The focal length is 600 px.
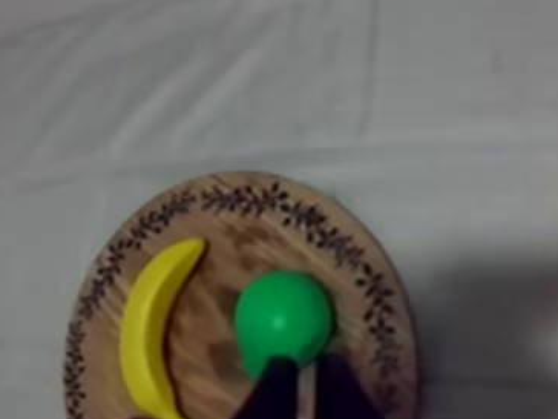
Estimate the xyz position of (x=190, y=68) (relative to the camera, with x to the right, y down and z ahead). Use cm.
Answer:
(-8.1, -12.8, 52.8)

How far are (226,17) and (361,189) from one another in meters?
0.223

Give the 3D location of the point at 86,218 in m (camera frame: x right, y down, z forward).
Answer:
(-0.178, 0.007, 0.533)

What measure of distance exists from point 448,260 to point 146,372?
0.230m

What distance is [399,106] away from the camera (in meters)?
0.427

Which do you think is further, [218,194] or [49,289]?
[49,289]

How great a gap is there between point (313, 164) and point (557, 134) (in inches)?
7.01

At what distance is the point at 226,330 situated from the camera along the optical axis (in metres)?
0.434

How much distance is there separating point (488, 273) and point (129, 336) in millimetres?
261

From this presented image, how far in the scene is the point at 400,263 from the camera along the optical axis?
39.2 cm

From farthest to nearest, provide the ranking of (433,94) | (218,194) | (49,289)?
(49,289), (218,194), (433,94)

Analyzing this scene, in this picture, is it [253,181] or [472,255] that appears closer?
[472,255]

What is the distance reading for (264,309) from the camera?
0.365 meters

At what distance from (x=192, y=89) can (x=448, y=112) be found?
0.751 ft

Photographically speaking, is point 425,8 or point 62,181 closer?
point 425,8

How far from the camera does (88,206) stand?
21.15 inches

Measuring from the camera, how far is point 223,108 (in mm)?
498

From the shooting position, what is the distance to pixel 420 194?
40.0cm

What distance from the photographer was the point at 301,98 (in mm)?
466

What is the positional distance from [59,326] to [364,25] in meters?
0.374

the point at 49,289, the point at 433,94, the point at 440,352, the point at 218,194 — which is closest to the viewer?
the point at 440,352

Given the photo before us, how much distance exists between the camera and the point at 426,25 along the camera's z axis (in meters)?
0.437

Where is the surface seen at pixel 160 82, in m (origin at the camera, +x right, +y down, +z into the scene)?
(-0.111, -0.119, 0.541)
